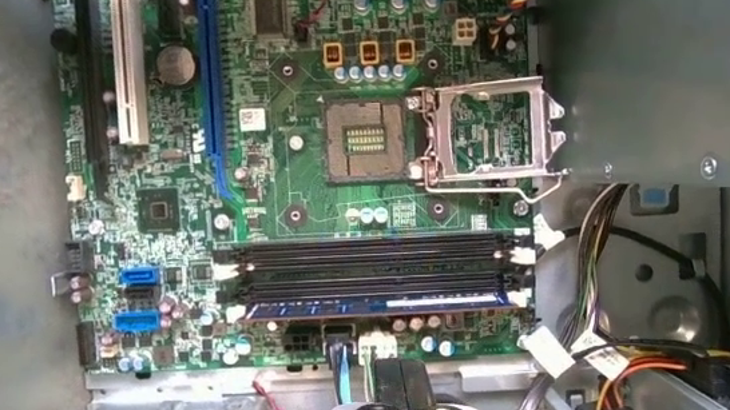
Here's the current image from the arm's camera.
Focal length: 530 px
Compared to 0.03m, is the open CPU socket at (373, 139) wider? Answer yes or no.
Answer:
yes
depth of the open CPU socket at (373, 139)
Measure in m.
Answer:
0.275
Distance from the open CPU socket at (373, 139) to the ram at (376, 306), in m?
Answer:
0.085
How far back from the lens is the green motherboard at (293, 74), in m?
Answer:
0.274
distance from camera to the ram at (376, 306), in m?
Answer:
0.264
